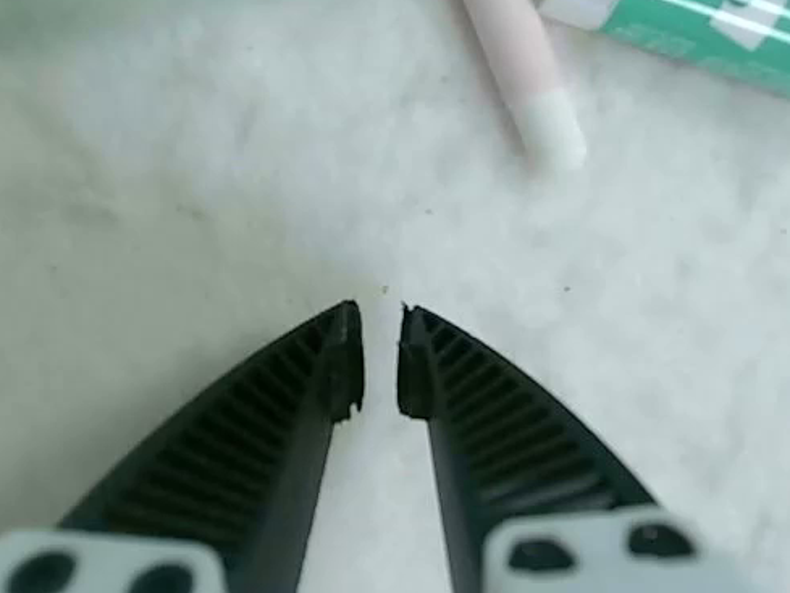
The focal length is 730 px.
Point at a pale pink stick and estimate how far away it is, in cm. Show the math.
Pixel: (504, 44)
Edge pixels: (483, 55), (545, 30)
Span in pixels = √((545 - 483)² + (55 - 30)²) = 67 px
Physical span ≈ 1.4 cm
Distance from the camera = focal length × physical span / span in pixels = 730 × 1.4 / 67 = 15.3 cm
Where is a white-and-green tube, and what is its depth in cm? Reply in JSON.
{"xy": [708, 10], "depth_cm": 16.1}
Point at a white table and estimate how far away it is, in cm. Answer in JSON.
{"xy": [92, 206], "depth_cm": 15.0}
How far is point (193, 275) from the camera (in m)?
0.153
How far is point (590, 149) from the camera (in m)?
0.173
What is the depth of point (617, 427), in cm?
17.1
